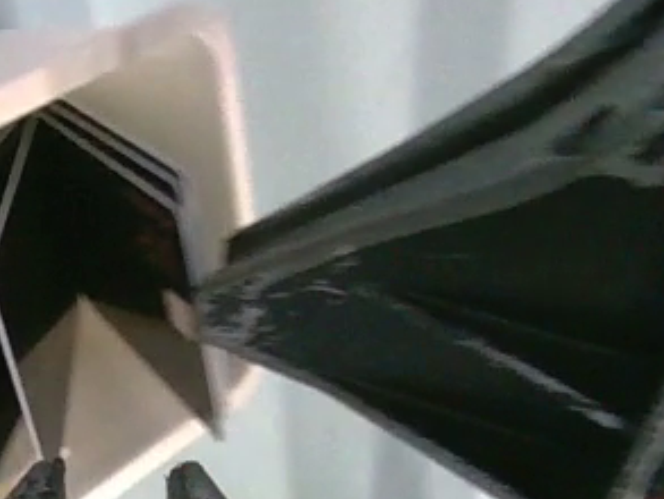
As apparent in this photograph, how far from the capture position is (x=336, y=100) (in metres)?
0.345

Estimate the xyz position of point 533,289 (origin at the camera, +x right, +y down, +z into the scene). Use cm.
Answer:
(3.0, 0.7, 15.9)

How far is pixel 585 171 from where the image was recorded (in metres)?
0.139

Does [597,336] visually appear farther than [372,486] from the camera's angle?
No

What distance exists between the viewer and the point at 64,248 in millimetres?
233

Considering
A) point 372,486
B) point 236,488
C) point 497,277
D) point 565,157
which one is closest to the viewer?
point 565,157

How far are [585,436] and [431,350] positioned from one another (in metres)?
0.027

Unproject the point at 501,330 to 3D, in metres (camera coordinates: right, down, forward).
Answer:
(0.026, 0.013, 0.164)

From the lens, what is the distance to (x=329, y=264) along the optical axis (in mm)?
169

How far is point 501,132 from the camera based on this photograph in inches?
6.57

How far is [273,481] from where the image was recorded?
37.1 cm

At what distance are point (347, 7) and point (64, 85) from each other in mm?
180

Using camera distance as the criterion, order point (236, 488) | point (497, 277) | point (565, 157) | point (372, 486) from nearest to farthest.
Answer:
point (565, 157) < point (497, 277) < point (236, 488) < point (372, 486)

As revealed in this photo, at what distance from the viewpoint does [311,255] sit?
0.553 feet

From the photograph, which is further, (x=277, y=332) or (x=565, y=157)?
(x=277, y=332)

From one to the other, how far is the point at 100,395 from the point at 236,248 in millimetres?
65

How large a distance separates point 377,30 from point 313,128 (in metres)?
0.042

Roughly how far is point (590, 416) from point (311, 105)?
0.193m

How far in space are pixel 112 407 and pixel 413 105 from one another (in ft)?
0.650

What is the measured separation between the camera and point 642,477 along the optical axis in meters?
0.154

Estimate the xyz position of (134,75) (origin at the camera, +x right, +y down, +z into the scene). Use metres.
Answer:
(-0.043, -0.038, 0.214)

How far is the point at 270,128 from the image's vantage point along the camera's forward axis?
1.053 feet

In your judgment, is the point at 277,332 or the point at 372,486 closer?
the point at 277,332
